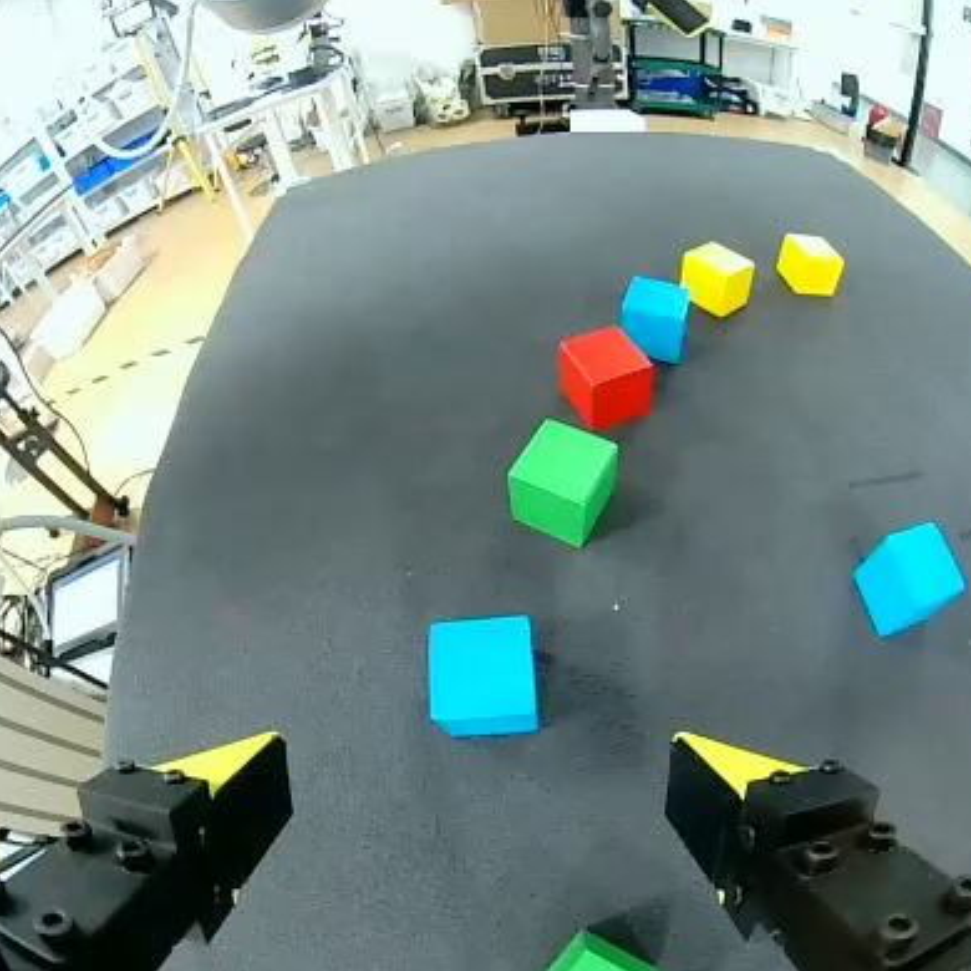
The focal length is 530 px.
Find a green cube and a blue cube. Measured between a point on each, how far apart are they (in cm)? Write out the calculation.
Green cube: pixel (566, 469), depth ~ 17.7 cm
Blue cube: pixel (484, 661), depth ~ 14.7 cm
Gap in the image plane ~ 6.5 cm
Depth gap = 17.7 - 14.7 = 3.0 cm
Straight-line distance = sqrt(gap in the image plane**2 + depth gap**2) = sqrt(6.5**2 + 3.0**2) = 7.2 cm
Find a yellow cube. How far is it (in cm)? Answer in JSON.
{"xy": [715, 275], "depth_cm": 23.3}
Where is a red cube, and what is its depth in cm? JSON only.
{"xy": [606, 374], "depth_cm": 19.8}
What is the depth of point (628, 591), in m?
0.184
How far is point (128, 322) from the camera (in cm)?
182.8
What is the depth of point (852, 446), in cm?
20.3
